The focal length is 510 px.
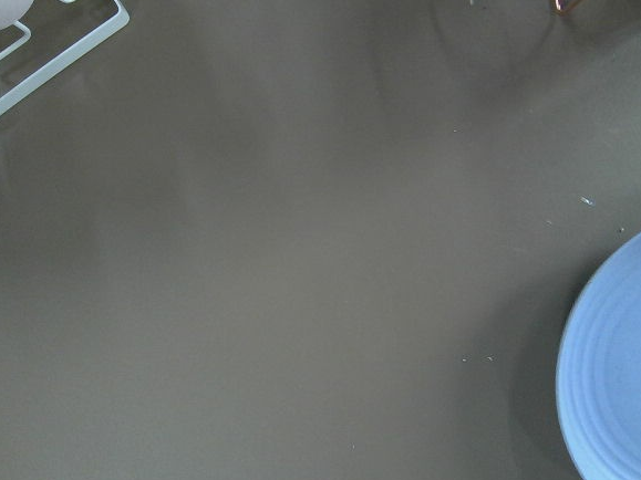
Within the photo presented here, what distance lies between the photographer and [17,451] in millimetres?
353

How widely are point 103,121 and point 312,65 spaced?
0.144 metres

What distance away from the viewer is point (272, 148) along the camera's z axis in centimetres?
34.7

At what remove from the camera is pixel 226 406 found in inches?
13.84

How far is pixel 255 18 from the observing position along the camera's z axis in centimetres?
34.5

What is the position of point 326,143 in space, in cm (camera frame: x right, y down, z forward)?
(0.4, -6.5, 34.7)

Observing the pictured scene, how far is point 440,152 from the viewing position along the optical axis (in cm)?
34.6

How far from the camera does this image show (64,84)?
34.7 centimetres

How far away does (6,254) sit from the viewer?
13.79 inches

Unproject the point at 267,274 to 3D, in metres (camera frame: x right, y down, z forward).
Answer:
(-0.036, 0.024, 0.349)

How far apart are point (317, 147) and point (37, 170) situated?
18.8cm

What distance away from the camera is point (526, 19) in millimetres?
344

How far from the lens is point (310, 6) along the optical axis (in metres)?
0.345

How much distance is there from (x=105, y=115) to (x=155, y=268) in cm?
10.7

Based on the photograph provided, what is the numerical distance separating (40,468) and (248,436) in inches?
5.72

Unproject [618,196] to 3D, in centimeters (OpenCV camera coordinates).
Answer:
(20.3, -3.0, 34.7)

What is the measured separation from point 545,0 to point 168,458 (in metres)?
0.401

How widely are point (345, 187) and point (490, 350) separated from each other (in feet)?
0.490
